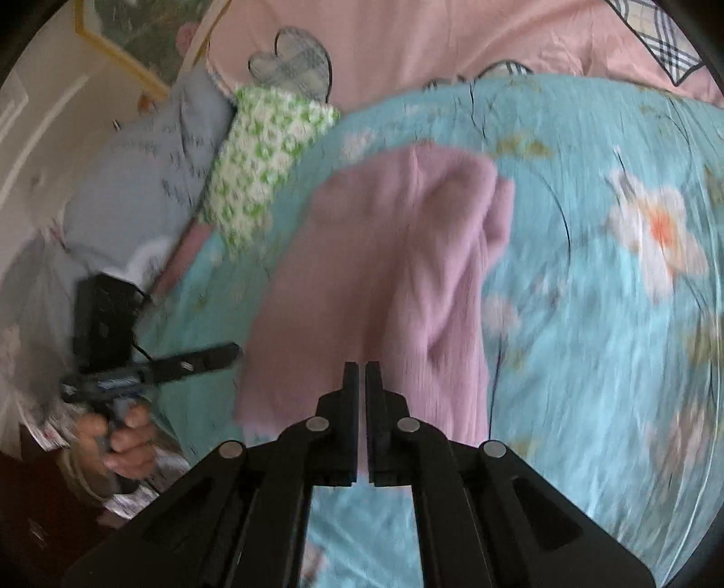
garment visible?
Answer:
yes
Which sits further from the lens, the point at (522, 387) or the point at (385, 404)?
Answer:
the point at (522, 387)
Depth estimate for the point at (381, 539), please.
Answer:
0.143 metres
